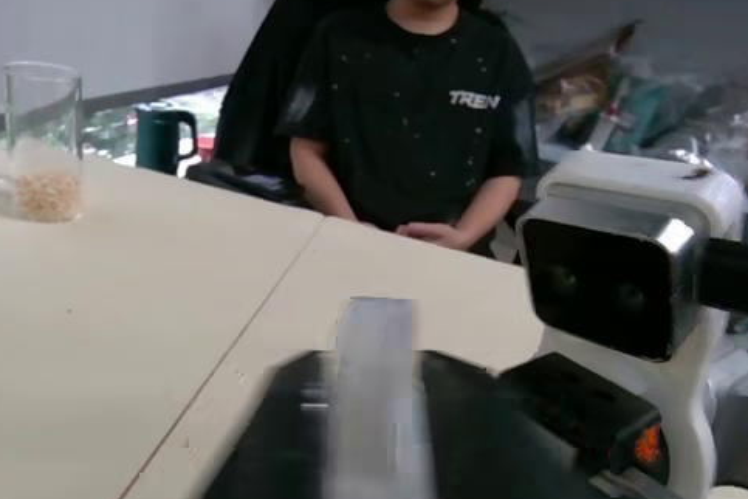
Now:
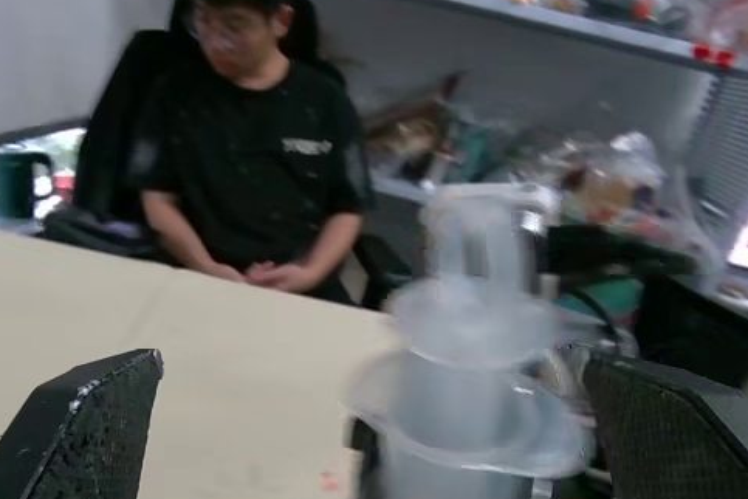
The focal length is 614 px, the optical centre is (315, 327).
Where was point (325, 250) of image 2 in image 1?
[480, 214]
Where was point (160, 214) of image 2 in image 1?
[307, 167]
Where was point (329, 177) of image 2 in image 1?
[492, 135]
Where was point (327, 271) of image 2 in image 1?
[479, 237]
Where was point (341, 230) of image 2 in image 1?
[498, 194]
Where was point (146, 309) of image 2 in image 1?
[300, 253]
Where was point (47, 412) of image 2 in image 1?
on the gripper
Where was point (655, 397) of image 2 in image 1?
on the gripper
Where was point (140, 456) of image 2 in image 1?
on the gripper
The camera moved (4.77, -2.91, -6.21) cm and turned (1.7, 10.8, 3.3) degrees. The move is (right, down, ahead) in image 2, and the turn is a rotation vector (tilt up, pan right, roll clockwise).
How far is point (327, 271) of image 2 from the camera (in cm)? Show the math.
Same point in image 1: (479, 237)
Lens distortion: small
With the camera's turn undone = (479, 237) rotated by (-1.7, -10.8, -3.3) degrees = (355, 252)
Parallax in x = 355 - 327 = 28 px
Pixels from centre = 355 - 315 = 40 px
Depth = (focal length * move right - pixels from centre * move ahead) / parallax = (614 * 4.77 - 40 * (-6.21)) / 28 = (2928.78 - (-248.4)) / 28 = 3177.18 / 28 = 113.5 cm
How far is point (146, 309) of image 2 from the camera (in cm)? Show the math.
Same point in image 1: (300, 253)
Lens distortion: small
With the camera's turn undone = (300, 253) rotated by (-1.7, -10.8, -3.3) degrees = (179, 274)
Parallax in y = 274 - 309 = -35 px
Pixels from centre = 274 - 327 = -53 px
Depth = (focal length * move down - pixels from centre * move ahead) / parallax = (614 * (-2.91) - (-53) * (-6.21)) / (-35) = (-1786.74 - 329.13) / (-35) = -2115.87 / (-35) = 60.5 cm
